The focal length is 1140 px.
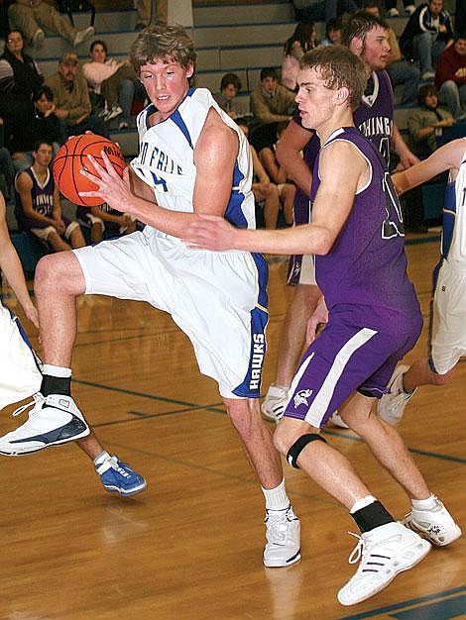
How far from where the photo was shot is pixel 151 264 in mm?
4293

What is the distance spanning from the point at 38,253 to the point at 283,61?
16.2 ft

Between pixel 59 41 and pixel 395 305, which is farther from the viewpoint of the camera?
pixel 59 41

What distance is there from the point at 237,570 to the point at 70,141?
1.76 m

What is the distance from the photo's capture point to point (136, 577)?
382cm

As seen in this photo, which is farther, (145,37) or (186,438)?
(186,438)

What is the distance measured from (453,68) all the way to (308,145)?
1026 cm

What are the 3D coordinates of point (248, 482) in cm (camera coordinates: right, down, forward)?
(7, 74, 486)

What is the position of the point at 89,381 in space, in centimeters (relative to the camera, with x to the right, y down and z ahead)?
(-88, 44, 703)

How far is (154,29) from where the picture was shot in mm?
4184

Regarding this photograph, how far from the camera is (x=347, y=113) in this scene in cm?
366

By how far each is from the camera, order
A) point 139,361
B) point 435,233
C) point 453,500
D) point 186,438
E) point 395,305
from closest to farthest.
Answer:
point 395,305 < point 453,500 < point 186,438 < point 139,361 < point 435,233

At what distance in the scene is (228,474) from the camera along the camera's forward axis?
4.98 m

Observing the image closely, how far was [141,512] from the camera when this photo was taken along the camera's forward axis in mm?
4566

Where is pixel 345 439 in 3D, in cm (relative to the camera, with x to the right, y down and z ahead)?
(55, 63, 552)

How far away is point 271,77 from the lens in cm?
1381

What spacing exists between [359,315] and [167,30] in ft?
4.48

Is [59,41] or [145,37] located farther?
[59,41]

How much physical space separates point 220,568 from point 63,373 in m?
0.98

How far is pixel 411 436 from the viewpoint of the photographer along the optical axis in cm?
548

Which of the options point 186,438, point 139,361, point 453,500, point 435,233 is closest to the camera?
point 453,500

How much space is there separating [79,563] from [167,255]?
117cm

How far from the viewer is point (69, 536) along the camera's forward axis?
4.30 meters
